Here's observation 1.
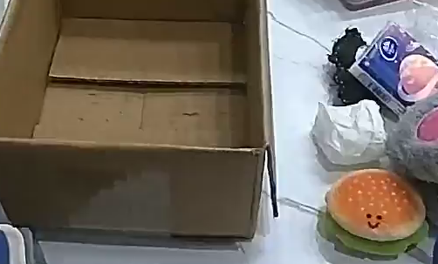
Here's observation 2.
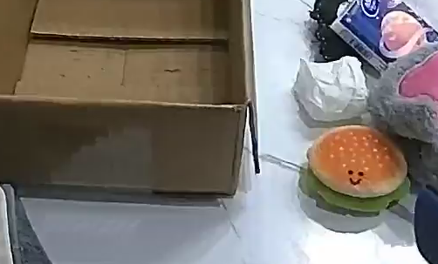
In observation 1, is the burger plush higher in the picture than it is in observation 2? No.
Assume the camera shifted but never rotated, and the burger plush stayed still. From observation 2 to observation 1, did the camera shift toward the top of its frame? Yes.
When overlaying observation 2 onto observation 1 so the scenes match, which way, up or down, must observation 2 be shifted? Down.
